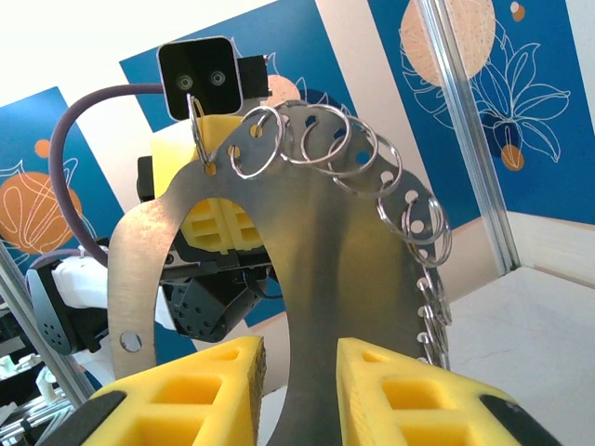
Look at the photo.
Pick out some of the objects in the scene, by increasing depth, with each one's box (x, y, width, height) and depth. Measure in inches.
blue floral wall art: [369, 0, 226, 224]; 25.8 in
blue floral wall art: [0, 87, 123, 185]; 28.2 in

